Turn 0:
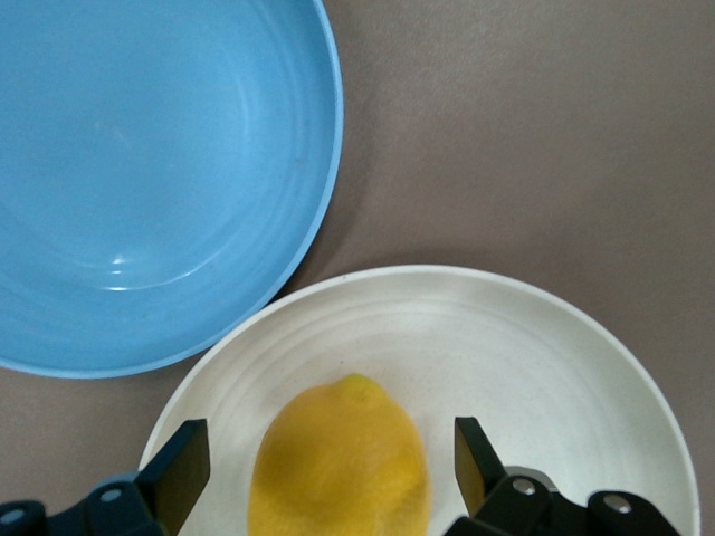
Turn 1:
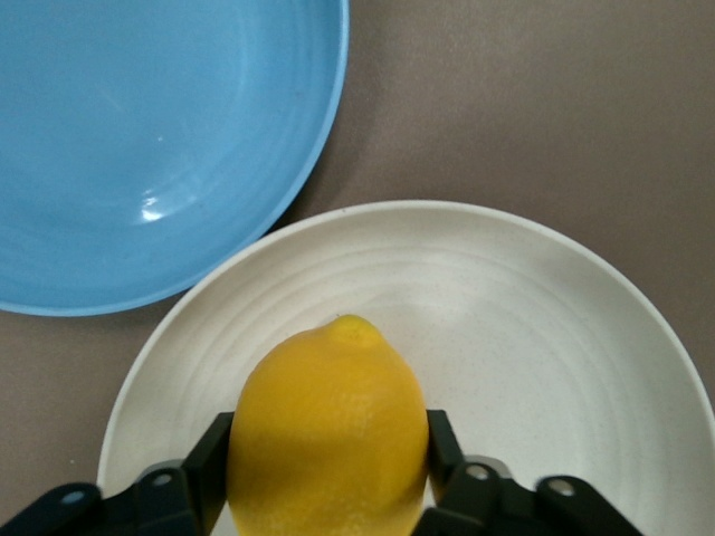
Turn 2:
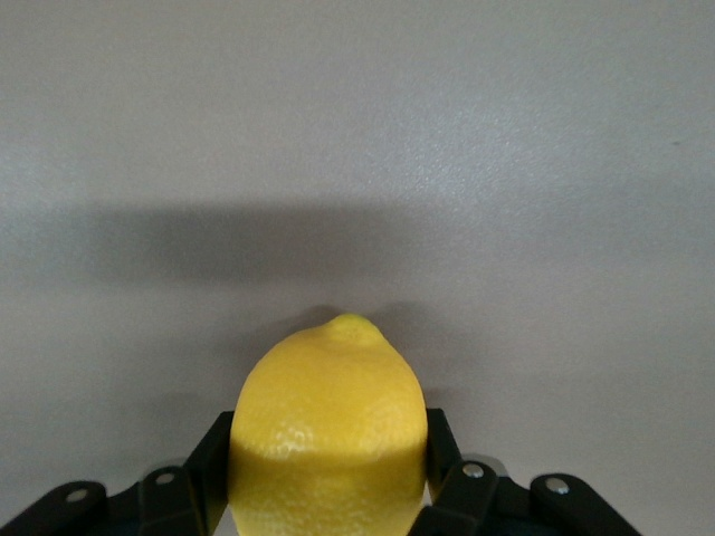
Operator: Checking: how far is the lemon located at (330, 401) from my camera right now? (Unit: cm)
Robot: 12.0 cm.
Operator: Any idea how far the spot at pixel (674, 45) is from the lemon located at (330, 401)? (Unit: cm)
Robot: 16.6 cm.
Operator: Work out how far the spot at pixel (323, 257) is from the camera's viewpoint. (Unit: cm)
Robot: 15.9 cm.
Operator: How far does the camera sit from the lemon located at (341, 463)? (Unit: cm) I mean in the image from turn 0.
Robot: 14.0 cm.
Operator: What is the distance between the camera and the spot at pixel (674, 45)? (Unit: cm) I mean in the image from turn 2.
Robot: 14.9 cm.
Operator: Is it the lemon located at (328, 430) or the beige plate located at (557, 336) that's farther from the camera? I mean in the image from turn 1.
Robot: The beige plate.
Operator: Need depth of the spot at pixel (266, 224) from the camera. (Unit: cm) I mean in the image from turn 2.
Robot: 15.7 cm.
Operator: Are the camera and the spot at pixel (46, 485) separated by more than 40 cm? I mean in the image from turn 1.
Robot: No.
